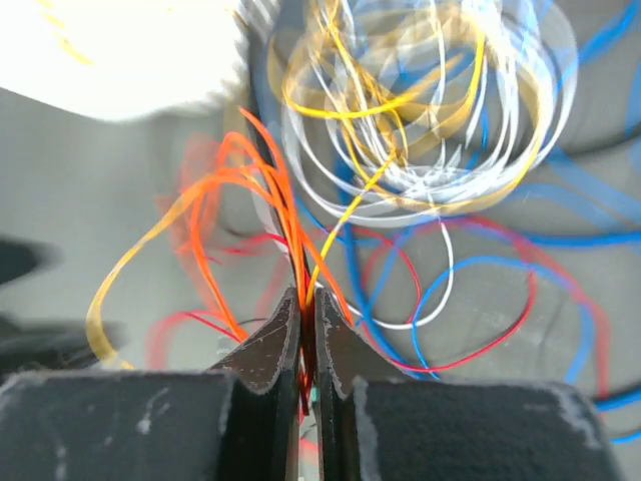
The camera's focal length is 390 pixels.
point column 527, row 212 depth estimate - 23 centimetres
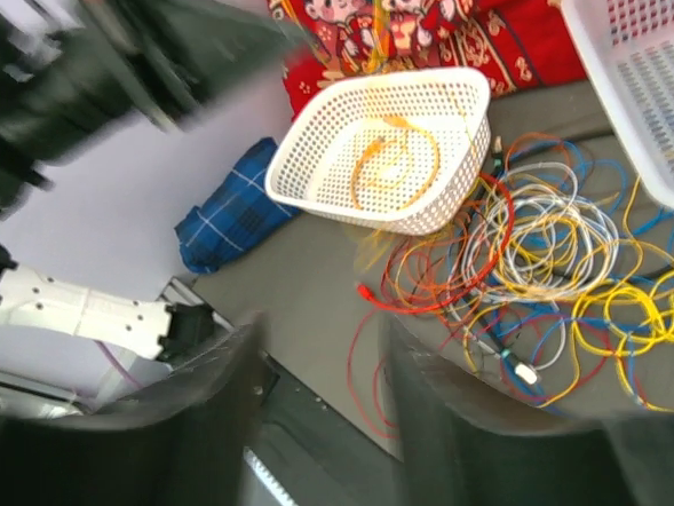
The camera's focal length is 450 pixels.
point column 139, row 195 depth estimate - 84 centimetres
